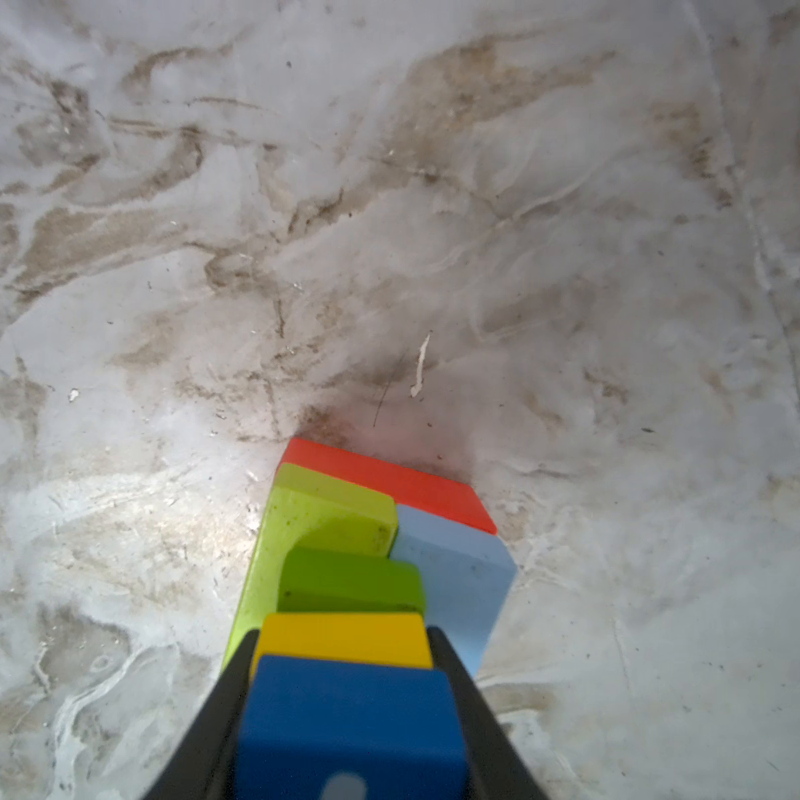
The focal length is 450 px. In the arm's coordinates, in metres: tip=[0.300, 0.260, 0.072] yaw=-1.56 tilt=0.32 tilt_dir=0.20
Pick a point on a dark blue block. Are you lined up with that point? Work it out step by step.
Dark blue block: at (348, 721)
Where the gripper would land: (349, 530)
Error right in the picture ~ 0.003 m
Error up in the picture ~ 0.013 m (measured parallel to the ground, though from here the point appears below the landing spot)
Picture right, in the arm's axes = (cos(yaw), sin(yaw)) = (cos(-1.56), sin(-1.56)) = (0.011, -1.000)
Picture up, in the arm's axes = (-sin(yaw), cos(yaw)) = (1.000, 0.011)
Move = error right * picture right + error up * picture up = 0.003 * (0.011, -1.000) + 0.013 * (1.000, 0.011) = (0.013, -0.003) m
Target = tip + move = (0.300, 0.260) + (0.013, -0.003) = (0.313, 0.257) m
Distance to move = sqrt(0.013**2 + (-0.003)**2) = 0.013 m
Lined up (within 0.02 m)? 0.013 < 0.02, so yes
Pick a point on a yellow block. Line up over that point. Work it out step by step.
Yellow block: at (341, 642)
Where the gripper would land: (349, 530)
Error right in the picture ~ 0.001 m
Error up in the picture ~ 0.013 m (measured parallel to the ground, though from here the point appears below the landing spot)
Picture right, in the arm's axes = (cos(yaw), sin(yaw)) = (cos(-1.56), sin(-1.56)) = (0.011, -1.000)
Picture up, in the arm's axes = (-sin(yaw), cos(yaw)) = (1.000, 0.011)
Move = error right * picture right + error up * picture up = 0.001 * (0.011, -1.000) + 0.013 * (1.000, 0.011) = (0.013, -0.001) m
Target = tip + move = (0.300, 0.260) + (0.013, -0.001) = (0.313, 0.259) m
Distance to move = sqrt(0.013**2 + (-0.001)**2) = 0.013 m
Lined up before moving (within 0.02 m)? 0.013 < 0.02, so yes
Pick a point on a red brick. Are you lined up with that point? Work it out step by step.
Red brick: at (397, 478)
Where the gripper would land: (349, 530)
Error right in the picture ~ 0.014 m
Error up in the picture ~ 0.022 m
Picture right, in the arm's axes = (cos(yaw), sin(yaw)) = (cos(-1.56), sin(-1.56)) = (0.011, -1.000)
Picture up, in the arm's axes = (-sin(yaw), cos(yaw)) = (1.000, 0.011)
Move = error right * picture right + error up * picture up = 0.014 * (0.011, -1.000) + 0.022 * (1.000, 0.011) = (0.022, -0.014) m
Target = tip + move = (0.300, 0.260) + (0.022, -0.014) = (0.322, 0.246) m
Distance to move = sqrt(0.022**2 + (-0.014)**2) = 0.026 m
Lined up (within 0.02 m)? 0.026 >= 0.02, so no
